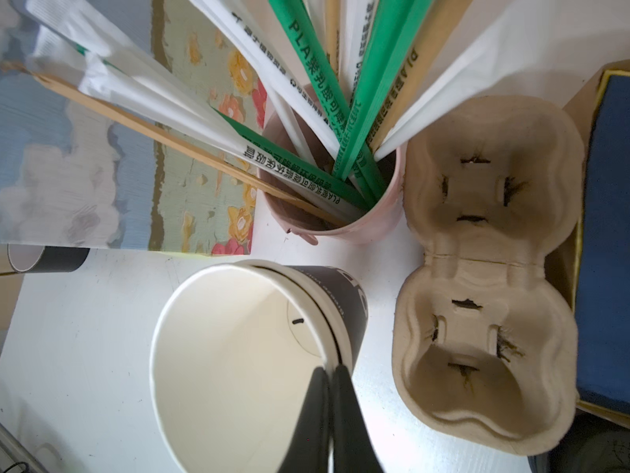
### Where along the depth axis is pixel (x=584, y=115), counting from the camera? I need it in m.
Around 0.167 m.

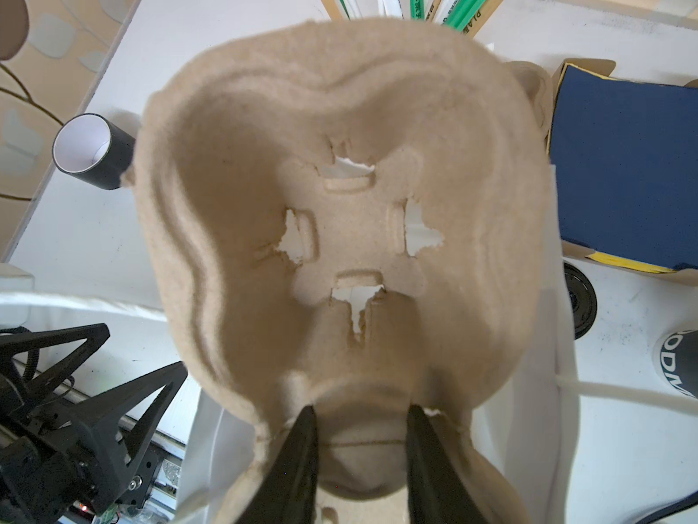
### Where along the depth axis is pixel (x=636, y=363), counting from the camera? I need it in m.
Around 0.321 m.

